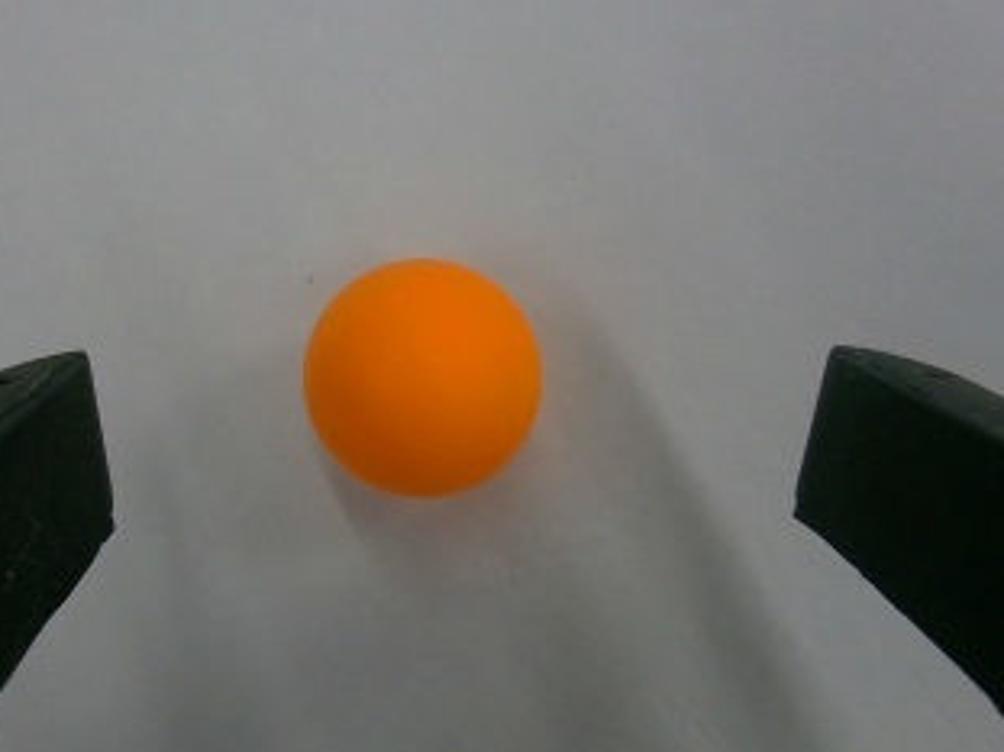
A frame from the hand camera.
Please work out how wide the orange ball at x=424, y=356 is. Approximately 3.8 cm.
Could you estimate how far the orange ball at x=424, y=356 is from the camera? Its depth is about 10.5 cm.
